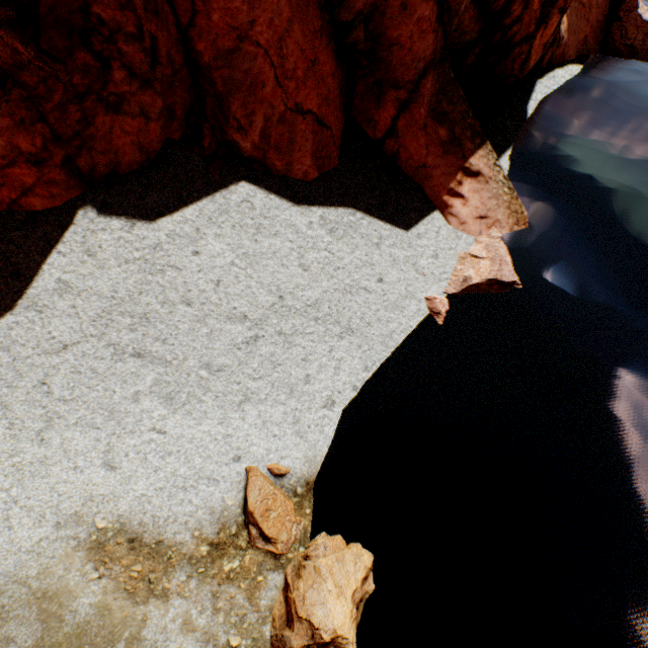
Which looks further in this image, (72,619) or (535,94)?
(535,94)

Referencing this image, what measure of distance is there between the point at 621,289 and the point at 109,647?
15975mm

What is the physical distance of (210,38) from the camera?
781 cm

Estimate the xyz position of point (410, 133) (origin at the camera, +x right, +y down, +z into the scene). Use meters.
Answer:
(2.89, -6.37, 10.81)

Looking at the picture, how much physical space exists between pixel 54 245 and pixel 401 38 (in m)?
11.4

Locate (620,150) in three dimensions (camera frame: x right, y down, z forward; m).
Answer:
(14.18, -8.31, 15.51)

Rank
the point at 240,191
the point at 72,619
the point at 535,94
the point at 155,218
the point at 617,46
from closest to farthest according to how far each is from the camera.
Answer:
the point at 72,619 → the point at 155,218 → the point at 240,191 → the point at 535,94 → the point at 617,46

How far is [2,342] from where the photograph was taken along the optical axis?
651 centimetres

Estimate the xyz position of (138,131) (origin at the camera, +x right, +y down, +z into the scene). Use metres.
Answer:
(-4.37, -4.54, 7.62)

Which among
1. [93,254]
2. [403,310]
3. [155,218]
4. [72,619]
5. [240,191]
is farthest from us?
[403,310]

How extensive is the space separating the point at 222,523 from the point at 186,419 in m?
2.12

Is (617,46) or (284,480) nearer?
(284,480)

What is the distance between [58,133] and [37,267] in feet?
9.42

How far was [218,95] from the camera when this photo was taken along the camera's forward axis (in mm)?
8227

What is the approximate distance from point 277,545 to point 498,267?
977 centimetres

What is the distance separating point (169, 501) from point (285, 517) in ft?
7.33

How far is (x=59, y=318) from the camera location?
22.3 ft

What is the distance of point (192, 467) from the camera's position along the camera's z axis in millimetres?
6441

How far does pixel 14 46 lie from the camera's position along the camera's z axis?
21.0 ft

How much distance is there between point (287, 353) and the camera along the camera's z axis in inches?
311

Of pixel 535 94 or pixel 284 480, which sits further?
pixel 535 94

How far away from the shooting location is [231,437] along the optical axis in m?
6.85

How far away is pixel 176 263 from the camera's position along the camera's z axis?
7.61m
